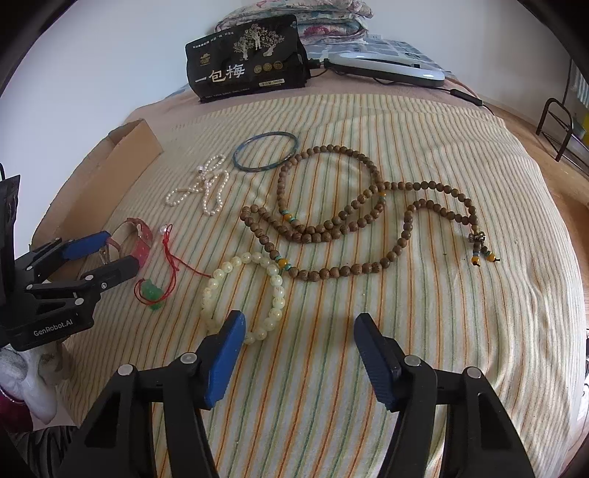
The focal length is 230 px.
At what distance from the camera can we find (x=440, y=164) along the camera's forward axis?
17.0 cm

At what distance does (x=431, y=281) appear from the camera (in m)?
0.12

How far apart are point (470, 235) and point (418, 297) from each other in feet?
0.23

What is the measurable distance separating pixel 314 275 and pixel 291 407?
7.9 cm

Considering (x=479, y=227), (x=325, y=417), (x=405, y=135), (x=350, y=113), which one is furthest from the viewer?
(x=350, y=113)

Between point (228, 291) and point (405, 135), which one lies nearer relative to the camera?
point (228, 291)

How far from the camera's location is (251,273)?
5.90 inches

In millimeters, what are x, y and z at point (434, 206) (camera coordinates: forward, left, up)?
(147, -105, 37)

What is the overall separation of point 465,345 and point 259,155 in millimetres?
234

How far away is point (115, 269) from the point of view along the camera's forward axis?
13.2 centimetres

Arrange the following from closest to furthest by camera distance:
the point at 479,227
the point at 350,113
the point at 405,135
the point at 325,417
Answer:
1. the point at 325,417
2. the point at 479,227
3. the point at 405,135
4. the point at 350,113

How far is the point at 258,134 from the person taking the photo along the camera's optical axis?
235 mm

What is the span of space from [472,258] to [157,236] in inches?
10.19

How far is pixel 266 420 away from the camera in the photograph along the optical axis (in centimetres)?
10.1

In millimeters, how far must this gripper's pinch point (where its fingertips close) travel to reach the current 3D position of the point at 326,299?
20

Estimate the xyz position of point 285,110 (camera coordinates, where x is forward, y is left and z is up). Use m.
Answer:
(0.263, 0.014, 0.197)

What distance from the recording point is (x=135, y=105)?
1.684ft

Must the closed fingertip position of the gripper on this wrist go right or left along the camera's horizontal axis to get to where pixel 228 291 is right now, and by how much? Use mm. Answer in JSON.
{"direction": "left", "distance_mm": 47}

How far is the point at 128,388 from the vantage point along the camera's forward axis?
0.05 metres

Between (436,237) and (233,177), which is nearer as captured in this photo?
(436,237)

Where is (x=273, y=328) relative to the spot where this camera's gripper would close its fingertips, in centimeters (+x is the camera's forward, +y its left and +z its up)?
(-0.3, 1.4, -0.6)

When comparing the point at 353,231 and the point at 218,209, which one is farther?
the point at 218,209

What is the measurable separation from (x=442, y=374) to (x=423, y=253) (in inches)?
3.52

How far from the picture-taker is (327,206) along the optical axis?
166 mm

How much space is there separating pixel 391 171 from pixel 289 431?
0.20 m

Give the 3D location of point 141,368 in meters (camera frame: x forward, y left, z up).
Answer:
(0.125, 0.115, -0.084)

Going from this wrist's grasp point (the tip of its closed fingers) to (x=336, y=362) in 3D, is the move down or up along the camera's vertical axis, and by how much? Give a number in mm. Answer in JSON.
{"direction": "down", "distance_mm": 22}
